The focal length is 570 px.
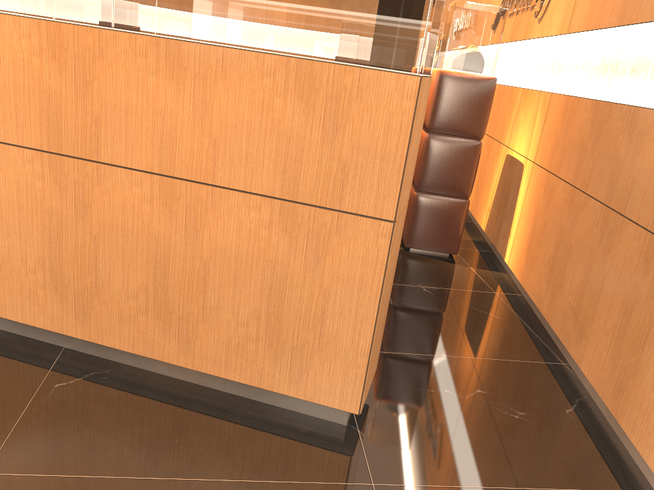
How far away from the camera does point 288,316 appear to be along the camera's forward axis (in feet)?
7.45

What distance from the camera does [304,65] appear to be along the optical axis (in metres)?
1.98

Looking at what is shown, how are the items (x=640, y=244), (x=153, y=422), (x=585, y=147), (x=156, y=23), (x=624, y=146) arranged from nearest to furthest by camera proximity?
(x=156, y=23), (x=153, y=422), (x=640, y=244), (x=624, y=146), (x=585, y=147)

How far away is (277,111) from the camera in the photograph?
205 centimetres

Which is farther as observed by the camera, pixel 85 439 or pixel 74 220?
pixel 74 220

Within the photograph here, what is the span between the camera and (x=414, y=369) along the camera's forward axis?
2942 millimetres

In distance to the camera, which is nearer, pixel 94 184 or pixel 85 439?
pixel 85 439

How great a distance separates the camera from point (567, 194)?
3.52 metres

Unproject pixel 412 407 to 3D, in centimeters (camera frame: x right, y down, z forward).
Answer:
(40, 75, 261)

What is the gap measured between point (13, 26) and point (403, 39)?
1532 mm

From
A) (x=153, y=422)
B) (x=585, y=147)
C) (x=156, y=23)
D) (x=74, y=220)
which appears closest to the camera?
(x=156, y=23)

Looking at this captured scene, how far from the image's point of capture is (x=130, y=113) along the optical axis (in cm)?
220

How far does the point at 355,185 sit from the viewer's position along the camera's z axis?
206 centimetres

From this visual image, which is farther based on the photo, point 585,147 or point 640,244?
point 585,147

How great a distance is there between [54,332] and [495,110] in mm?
4614

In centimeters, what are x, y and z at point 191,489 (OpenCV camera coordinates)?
(-46, 84, 195)

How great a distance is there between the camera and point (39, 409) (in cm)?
223

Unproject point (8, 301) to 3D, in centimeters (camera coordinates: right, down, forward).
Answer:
(-147, 26, 261)

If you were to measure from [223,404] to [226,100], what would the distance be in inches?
49.9

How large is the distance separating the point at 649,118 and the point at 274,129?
1825mm

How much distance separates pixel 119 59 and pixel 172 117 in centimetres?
29

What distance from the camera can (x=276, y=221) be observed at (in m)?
2.17

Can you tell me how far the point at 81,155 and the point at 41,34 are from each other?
0.48 metres
